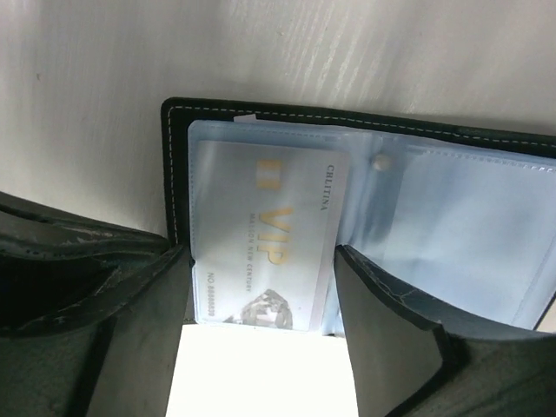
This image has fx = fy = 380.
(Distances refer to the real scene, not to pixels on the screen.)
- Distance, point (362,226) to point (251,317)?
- ~6.4cm.
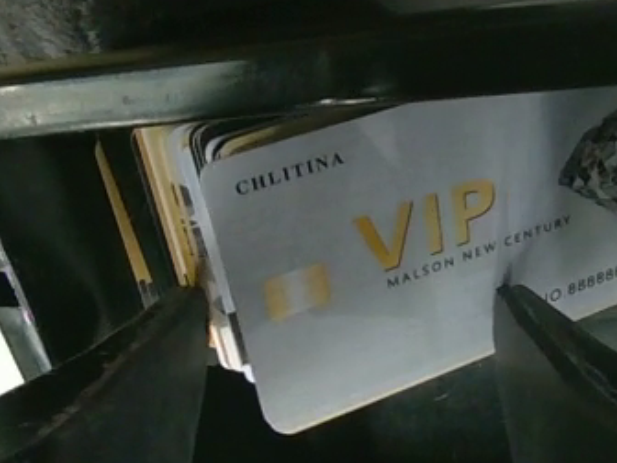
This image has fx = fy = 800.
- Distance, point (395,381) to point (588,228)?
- ~4.7cm.
